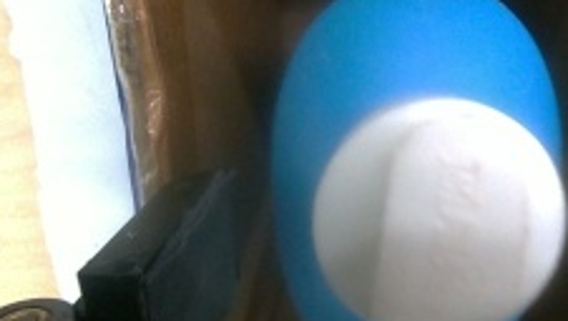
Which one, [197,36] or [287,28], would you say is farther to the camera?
[287,28]

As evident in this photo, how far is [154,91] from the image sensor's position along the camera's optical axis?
10.6 centimetres

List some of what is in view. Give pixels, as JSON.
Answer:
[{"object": "ball", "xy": [418, 179]}]

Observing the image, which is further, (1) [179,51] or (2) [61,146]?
(2) [61,146]

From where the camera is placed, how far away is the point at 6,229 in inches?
12.87

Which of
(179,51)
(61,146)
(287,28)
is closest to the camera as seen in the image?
(179,51)

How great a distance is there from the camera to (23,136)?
12.20 inches

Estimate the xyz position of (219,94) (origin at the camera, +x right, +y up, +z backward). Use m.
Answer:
(-0.016, 0.017, -0.142)

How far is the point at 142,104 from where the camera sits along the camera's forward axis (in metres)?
0.104

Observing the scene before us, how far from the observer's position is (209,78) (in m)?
0.138

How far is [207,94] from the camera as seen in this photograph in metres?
0.137

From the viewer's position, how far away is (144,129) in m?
0.102

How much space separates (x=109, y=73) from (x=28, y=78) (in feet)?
0.136

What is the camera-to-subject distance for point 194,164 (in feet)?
0.380

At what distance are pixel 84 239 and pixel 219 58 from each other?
7.70 inches

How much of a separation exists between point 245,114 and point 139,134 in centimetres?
7.9

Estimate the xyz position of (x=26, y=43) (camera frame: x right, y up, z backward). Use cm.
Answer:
(-12.3, 5.6, -28.7)

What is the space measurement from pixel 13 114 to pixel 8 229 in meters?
0.067
